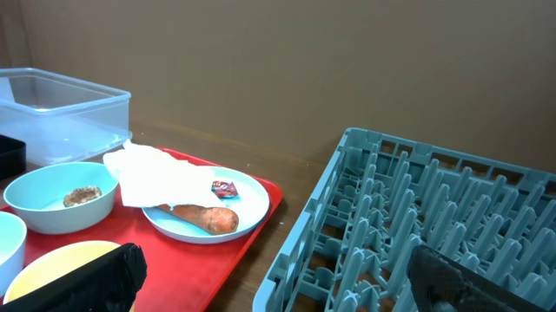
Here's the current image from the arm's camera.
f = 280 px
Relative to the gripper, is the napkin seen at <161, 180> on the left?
Yes
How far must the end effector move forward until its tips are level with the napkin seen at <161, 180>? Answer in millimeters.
Estimated 250 millimeters.
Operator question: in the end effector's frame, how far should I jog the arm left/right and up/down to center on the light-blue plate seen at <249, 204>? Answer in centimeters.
It's 4.2 centimeters to the left and 18.2 centimeters down in the gripper's frame.
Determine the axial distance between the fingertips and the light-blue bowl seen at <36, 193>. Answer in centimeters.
Approximately 23.6 centimeters.
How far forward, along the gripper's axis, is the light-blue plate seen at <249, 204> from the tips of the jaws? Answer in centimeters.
29.9 centimeters or so.
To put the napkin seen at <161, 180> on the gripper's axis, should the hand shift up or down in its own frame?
To aim directly at the napkin seen at <161, 180>, the end effector must shift, in its own frame, down.
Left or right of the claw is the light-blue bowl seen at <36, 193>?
I'm going with left.
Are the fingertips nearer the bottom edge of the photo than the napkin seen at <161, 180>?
Yes.
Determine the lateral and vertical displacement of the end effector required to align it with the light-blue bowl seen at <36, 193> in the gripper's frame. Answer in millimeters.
To center the light-blue bowl seen at <36, 193> on the tool axis, the gripper moves 314 millimeters to the left and 126 millimeters down.
